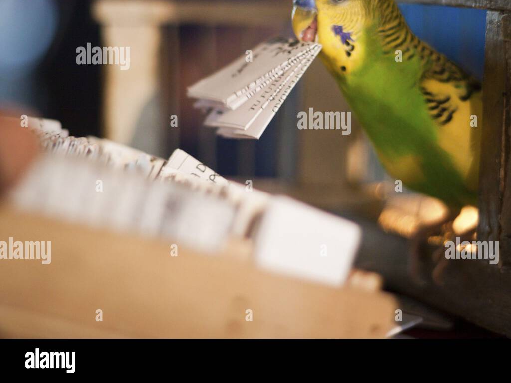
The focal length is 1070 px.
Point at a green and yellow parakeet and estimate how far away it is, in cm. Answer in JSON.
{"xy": [393, 84], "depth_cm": 43.5}
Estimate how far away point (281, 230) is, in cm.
40.8
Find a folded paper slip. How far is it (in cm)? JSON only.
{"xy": [252, 87], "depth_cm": 40.4}
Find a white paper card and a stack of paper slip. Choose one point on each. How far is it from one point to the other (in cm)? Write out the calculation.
White paper card: at (306, 242), depth ≈ 41.6 cm
Stack of paper slip: at (192, 212), depth ≈ 38.2 cm
Offset in the image plane ≈ 4.2 cm
Depth offset = 41.6 - 38.2 = 3.4 cm
Total distance = √(offset in the image plane² + depth offset²) = √(4.2² + 3.4²) = 5.4 cm
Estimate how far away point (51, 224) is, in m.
0.358
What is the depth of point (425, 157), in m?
0.443
